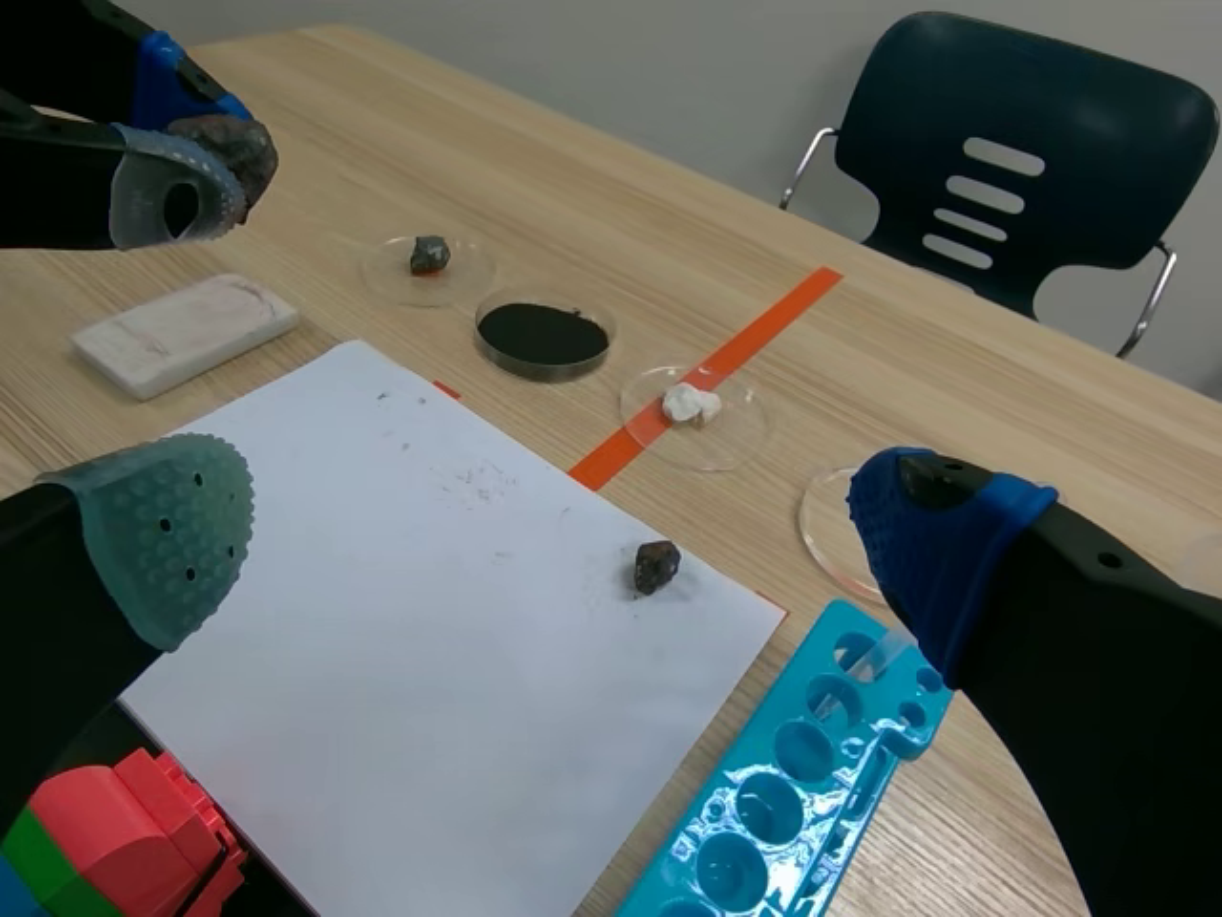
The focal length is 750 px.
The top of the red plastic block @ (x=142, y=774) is 3.6 centimeters above the table.
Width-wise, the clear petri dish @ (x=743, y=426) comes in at 9.0 centimeters.
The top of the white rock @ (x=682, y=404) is 1.5 centimeters above the table.
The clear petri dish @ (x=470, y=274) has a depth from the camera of 52.2 centimeters.
